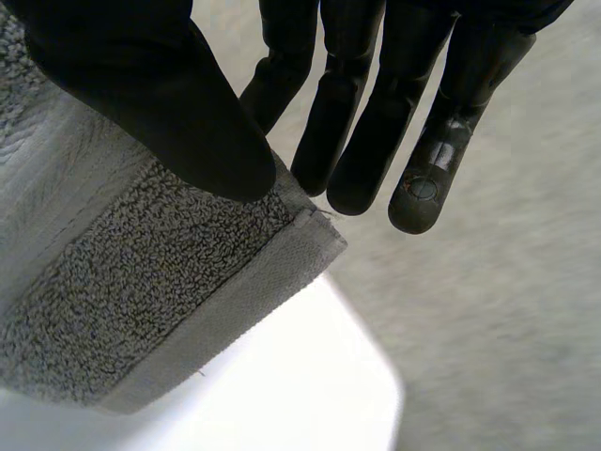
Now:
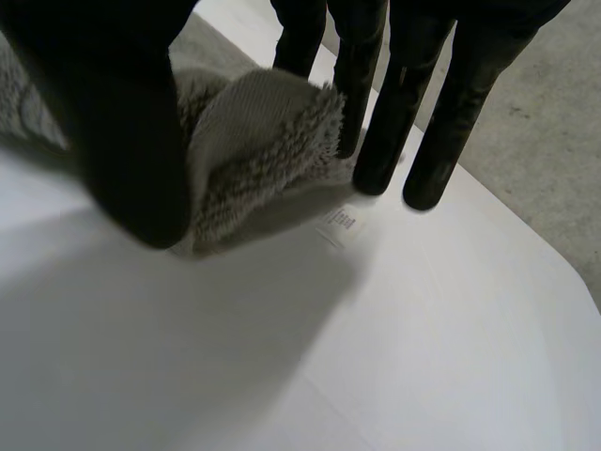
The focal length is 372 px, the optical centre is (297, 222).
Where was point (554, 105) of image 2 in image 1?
[402, 262]
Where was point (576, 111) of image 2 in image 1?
[415, 270]
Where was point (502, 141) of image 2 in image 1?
[365, 277]
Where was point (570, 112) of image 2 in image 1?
[411, 270]
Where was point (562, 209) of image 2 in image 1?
[399, 337]
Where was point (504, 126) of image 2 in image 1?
[368, 266]
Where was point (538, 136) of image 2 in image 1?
[389, 281]
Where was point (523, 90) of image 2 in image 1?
[383, 245]
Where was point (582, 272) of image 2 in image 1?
[408, 387]
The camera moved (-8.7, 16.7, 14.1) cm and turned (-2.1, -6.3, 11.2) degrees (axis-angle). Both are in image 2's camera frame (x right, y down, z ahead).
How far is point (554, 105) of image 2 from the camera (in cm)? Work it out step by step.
In image 1: (402, 262)
Lens distortion: small
Corrected for the turn = (402, 262) rotated by (2.1, 6.3, -11.2) degrees = (452, 224)
Disparity in y = 224 − 105 = 119 px
Pixels from centre = 224 − 222 = 2 px
Depth = (focal length × move down − pixels from centre × move ahead) / disparity = (372 × 16.7 − 2 × 14.1) / 119 = (6212.4 − 28.2) / 119 = 6184.2 / 119 = 52.0 cm
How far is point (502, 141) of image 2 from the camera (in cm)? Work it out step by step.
In image 1: (365, 277)
Lens distortion: small
Corrected for the turn = (365, 277) rotated by (2.1, 6.3, -11.2) degrees = (416, 246)
Disparity in y = 246 − 141 = 105 px
Pixels from centre = 246 − 222 = 24 px
Depth = (focal length × move down − pixels from centre × move ahead) / disparity = (372 × 16.7 − 24 × 14.1) / 105 = (6212.4 − 338.4) / 105 = 5874 / 105 = 55.9 cm
